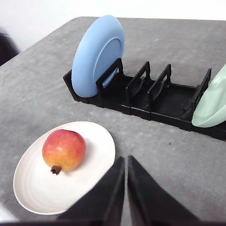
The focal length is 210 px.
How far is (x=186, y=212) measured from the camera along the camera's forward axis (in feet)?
0.229

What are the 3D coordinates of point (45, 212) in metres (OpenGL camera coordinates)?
(-0.111, -0.163, -0.360)

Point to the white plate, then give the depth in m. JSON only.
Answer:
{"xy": [98, 150], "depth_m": 0.441}

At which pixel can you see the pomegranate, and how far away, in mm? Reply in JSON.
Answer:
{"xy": [64, 149], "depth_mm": 388}

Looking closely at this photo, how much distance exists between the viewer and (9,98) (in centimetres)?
68.2

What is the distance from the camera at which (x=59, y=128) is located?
494 millimetres

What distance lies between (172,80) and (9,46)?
1.562 meters

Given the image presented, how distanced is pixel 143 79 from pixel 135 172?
0.445 m

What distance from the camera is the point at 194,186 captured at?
1.110 feet

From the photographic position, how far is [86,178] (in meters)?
0.404

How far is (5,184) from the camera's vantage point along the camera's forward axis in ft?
1.472

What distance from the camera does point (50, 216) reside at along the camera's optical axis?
0.371 meters

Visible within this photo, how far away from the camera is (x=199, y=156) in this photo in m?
0.373

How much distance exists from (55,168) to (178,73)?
1.251 feet

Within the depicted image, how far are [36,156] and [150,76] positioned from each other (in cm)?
34.6

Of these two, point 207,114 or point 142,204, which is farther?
point 207,114

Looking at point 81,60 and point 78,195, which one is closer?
point 78,195

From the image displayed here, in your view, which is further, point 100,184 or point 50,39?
point 50,39

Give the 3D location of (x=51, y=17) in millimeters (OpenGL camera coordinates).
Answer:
(-338, 523, -1195)
